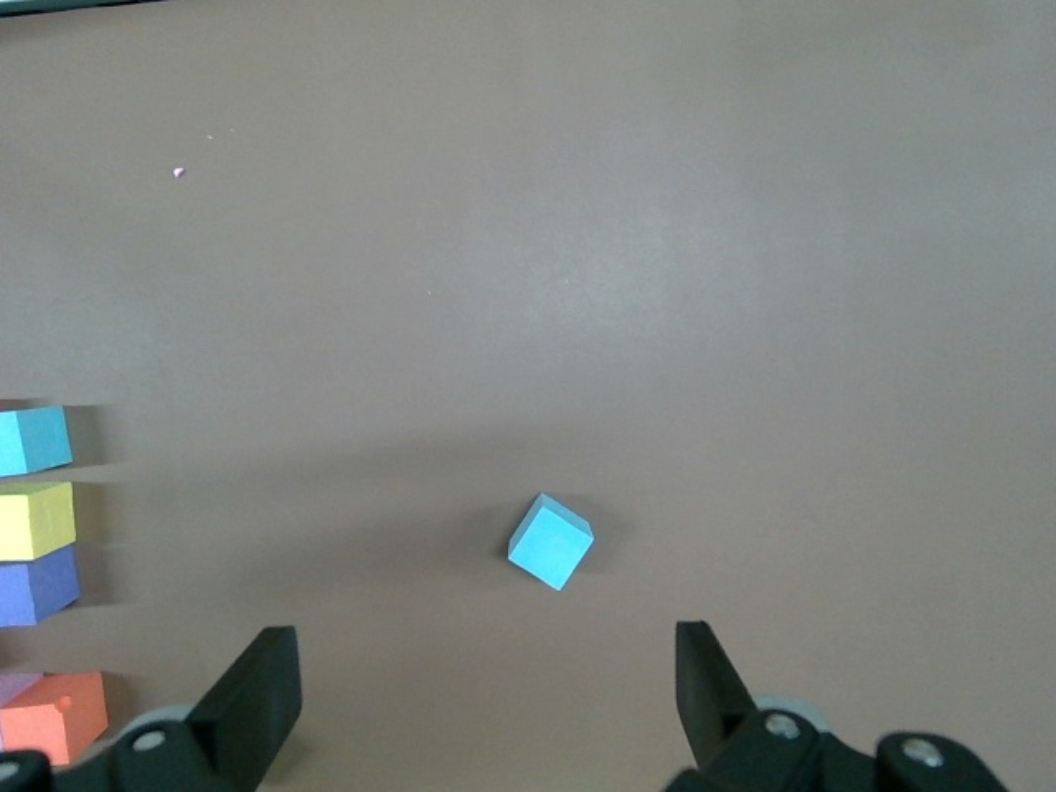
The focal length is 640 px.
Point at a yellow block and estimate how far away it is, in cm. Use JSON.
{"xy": [38, 527], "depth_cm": 60.1}
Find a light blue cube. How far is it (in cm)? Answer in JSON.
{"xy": [551, 540], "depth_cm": 60.1}
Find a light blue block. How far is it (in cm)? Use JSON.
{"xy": [35, 438], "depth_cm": 59.8}
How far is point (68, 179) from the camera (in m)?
0.62
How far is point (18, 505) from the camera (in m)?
0.59
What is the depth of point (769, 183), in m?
0.63
